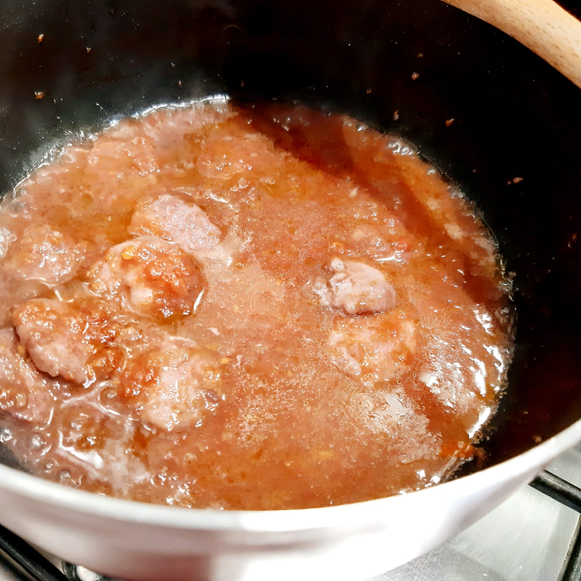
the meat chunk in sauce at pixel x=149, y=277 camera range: 34.4 cm
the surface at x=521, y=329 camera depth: 36.8 cm
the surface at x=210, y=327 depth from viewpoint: 34.7 cm
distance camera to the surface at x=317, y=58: 42.2 cm
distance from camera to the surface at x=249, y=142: 41.2 cm
